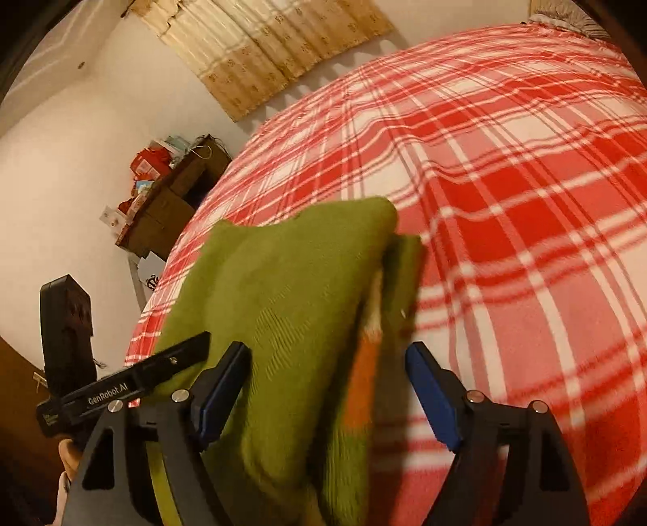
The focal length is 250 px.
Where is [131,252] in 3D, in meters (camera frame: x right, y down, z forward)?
(-1.630, -0.221, 1.611)

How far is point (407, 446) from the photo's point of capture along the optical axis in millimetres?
86

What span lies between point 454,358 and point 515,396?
0.119ft

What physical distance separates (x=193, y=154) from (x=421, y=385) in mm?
2325

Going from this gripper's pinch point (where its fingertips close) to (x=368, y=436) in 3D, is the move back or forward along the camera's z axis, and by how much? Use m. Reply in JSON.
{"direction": "back", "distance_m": 0.048}

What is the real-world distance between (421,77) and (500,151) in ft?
1.115

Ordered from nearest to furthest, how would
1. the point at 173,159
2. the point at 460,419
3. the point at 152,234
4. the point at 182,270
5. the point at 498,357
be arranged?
the point at 460,419, the point at 498,357, the point at 182,270, the point at 152,234, the point at 173,159

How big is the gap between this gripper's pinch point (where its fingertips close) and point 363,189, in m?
0.147

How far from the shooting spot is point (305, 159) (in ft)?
1.157

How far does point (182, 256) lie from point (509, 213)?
516 mm

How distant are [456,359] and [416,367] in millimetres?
21

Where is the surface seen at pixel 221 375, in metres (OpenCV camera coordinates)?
(-0.041, 0.039, 0.088)

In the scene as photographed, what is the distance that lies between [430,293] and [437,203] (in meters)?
0.062

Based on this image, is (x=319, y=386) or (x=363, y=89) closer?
(x=319, y=386)

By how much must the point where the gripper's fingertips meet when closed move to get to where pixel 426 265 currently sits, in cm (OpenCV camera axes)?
(5.8, -4.4, 0.7)

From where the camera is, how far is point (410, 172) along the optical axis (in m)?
0.181

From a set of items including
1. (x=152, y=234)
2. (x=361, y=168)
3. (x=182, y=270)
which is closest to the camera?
(x=361, y=168)

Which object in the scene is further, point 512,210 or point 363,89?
point 363,89

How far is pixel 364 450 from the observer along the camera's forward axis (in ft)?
0.257

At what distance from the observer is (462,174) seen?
0.500ft

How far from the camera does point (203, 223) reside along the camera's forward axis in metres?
0.482

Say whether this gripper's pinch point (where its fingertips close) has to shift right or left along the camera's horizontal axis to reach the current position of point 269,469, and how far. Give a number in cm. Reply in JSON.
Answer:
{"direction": "left", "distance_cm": 2.4}

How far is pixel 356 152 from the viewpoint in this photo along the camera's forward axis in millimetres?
263

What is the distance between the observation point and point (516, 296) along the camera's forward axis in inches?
3.56

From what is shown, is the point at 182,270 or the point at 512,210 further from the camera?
the point at 182,270

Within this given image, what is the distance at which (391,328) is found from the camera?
119mm

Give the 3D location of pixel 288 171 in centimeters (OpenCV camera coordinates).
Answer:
(-5.8, -16.8, 36.2)
